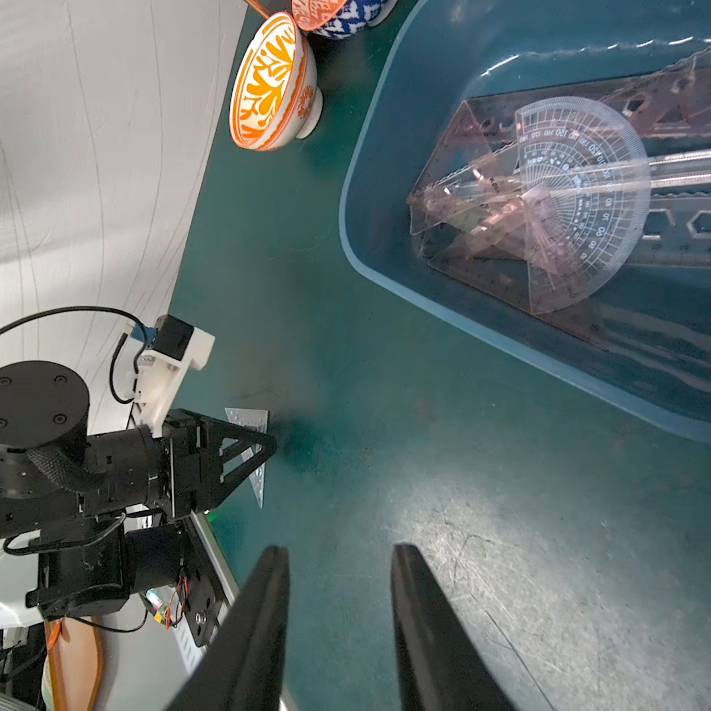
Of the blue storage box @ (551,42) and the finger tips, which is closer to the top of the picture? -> the blue storage box @ (551,42)
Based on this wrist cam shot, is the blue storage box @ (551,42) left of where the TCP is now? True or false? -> false
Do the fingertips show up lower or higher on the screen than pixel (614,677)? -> higher
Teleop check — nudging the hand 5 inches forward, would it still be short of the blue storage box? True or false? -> true
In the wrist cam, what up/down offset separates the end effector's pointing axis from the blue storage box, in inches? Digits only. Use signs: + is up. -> +5.1
